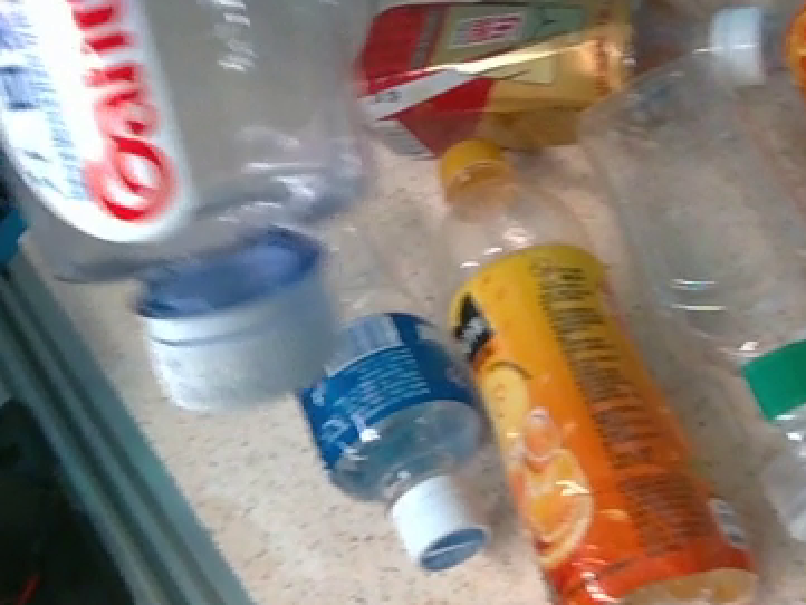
Which image half, right or left, should the arm drop a lid in so it shares a side with the yellow-labelled bottle seen at [644, 554]?
[A] left
[B] right
Answer: B
Counting objects from the left edge of the photo, would the blue-labelled bottle seen at [396, 416] be counted before the yellow-labelled bottle seen at [644, 554]?
[A] yes
[B] no
Answer: A
If the items were numbered upward starting from the bottom of the picture, which of the blue-labelled bottle seen at [396, 416] or the yellow-labelled bottle seen at [644, 554] gets the larger number?
[A] the blue-labelled bottle
[B] the yellow-labelled bottle
Answer: A
